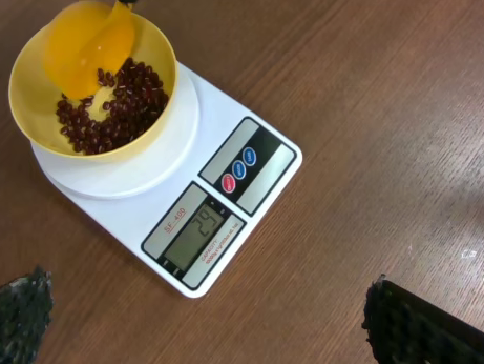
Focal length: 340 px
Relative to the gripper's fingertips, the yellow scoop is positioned 0.08 m left, 0.06 m up and 0.16 m forward.
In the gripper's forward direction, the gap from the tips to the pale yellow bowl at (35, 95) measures 0.19 m.
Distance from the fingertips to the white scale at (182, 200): 0.18 m.
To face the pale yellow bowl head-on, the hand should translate 0.14 m left and 0.01 m up.
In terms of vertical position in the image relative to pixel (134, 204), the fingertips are further down.
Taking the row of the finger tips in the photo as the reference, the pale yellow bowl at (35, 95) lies above it.
